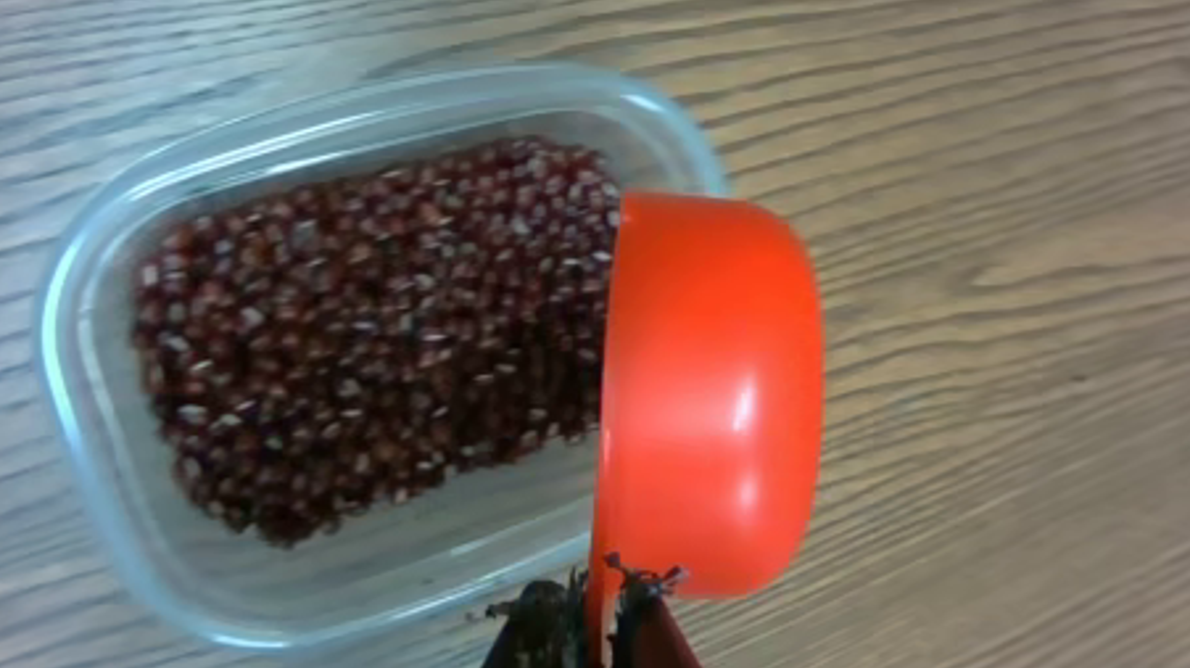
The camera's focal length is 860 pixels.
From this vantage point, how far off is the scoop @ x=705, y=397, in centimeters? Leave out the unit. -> 10.8
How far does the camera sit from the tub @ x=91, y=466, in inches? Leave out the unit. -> 6.8
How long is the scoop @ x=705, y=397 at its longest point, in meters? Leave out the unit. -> 0.055
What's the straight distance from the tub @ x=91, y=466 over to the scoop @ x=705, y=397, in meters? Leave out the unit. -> 0.135
